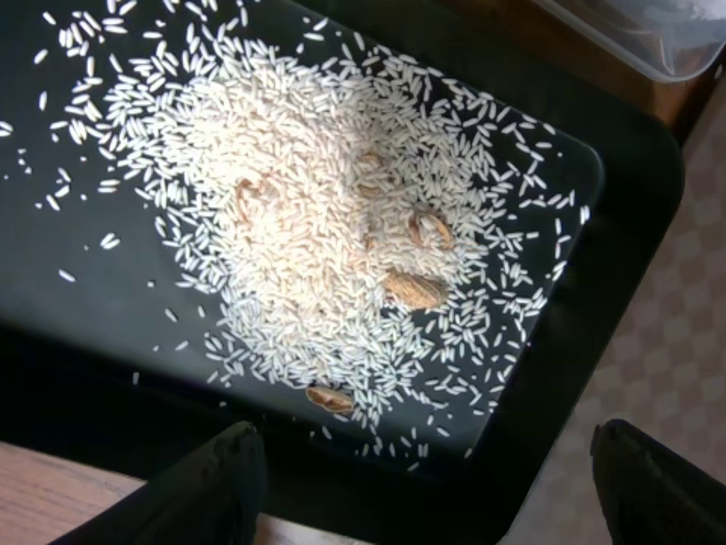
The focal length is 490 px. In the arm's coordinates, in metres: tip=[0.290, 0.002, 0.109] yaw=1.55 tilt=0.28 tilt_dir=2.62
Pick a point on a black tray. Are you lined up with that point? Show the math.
Black tray: pixel (34, 392)
Spot straight below the gripper: (386, 297)
Offset right in the picture ≈ -0.132 m
Offset up in the picture ≈ -0.031 m
Picture right, in the arm's axes = (cos(yaw), sin(yaw)) = (cos(1.55), sin(1.55)) = (0.021, 1.000)
Picture up, in the arm's axes = (-sin(yaw), cos(yaw)) = (-1.000, 0.021)
Move = offset right × picture right + offset up × picture up = -0.132 × (0.021, 1.000) + (-0.031) × (-1.000, 0.021) = (0.028, -0.133) m
New position = tip + move = (0.290, 0.002) + (0.028, -0.133) = (0.318, -0.131) m
Distance to move = √(0.028² + (-0.133)²) = 0.136 m
Lined up (within 0.02 m)? 0.136 ≥ 0.02, so no
